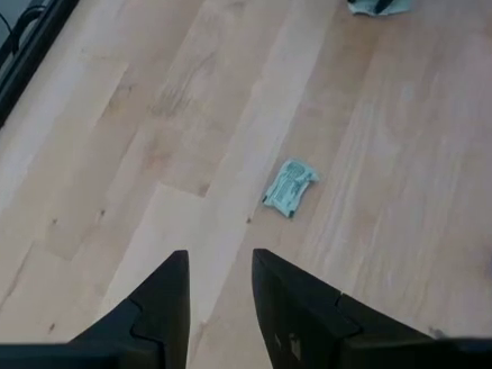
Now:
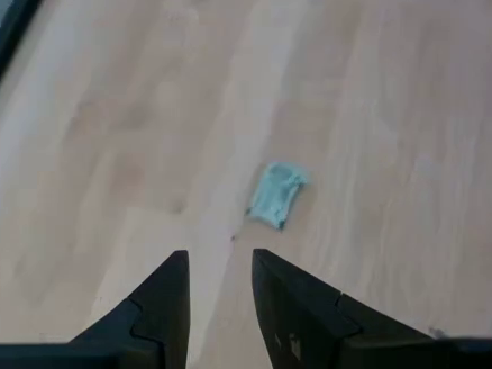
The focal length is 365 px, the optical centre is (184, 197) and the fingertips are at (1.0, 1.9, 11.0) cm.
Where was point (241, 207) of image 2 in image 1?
[258, 195]
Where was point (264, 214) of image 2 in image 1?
[278, 203]
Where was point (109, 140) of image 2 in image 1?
[143, 124]
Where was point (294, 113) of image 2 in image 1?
[312, 119]
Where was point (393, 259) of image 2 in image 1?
[381, 257]
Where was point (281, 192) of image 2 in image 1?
[294, 186]
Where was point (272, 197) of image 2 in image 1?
[286, 190]
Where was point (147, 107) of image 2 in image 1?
[180, 98]
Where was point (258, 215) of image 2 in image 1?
[273, 204]
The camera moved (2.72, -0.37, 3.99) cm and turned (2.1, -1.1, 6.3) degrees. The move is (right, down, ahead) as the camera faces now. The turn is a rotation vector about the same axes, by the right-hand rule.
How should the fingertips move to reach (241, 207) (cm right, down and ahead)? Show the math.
In image 1: (258, 195)
Lens distortion: small
With the camera's turn undone = (258, 195) rotated by (-2.1, 1.1, -6.3) degrees = (265, 200)
Disparity in x = 265 - 241 = 24 px
Pixels from centre = 265 - 184 = 81 px
Depth = (focal length * move right - pixels from centre * move ahead) / disparity = (365 * 2.72 - 81 * 3.99) / 24 = (992.8 - 323.19) / 24 = 669.61 / 24 = 27.9 cm
Right of the camera = (x - centre x) * depth / focal length = (241 - 184) * 27.9 / 365 = 4.4 cm
Down from the camera = (y - centre y) * depth / focal length = (207 - 197) * 27.9 / 365 = 0.8 cm
From the fingertips = (right, down, depth) - fingertips = (4.4, 0.8, 27.9) - (1.0, 1.9, 11.0) = (3.4, -1.1, 16.9) cm
Between the fingers? no
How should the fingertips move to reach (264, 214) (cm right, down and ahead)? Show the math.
In image 1: (278, 203)
Lens distortion: small
With the camera's turn undone = (278, 203) rotated by (-2.1, 1.1, -6.3) degrees = (286, 206)
Disparity in x = 286 - 264 = 22 px
Pixels from centre = 286 - 184 = 102 px
Depth = (focal length * move right - pixels from centre * move ahead) / disparity = (365 * 2.72 - 102 * 3.99) / 22 = (992.8 - 406.98) / 22 = 585.82 / 22 = 26.6 cm
Right of the camera = (x - centre x) * depth / focal length = (264 - 184) * 26.6 / 365 = 5.8 cm
Down from the camera = (y - centre y) * depth / focal length = (214 - 197) * 26.6 / 365 = 1.2 cm
From the fingertips = (right, down, depth) - fingertips = (5.8, 1.2, 26.6) - (1.0, 1.9, 11.0) = (4.8, -0.7, 15.6) cm
Between the fingers? no
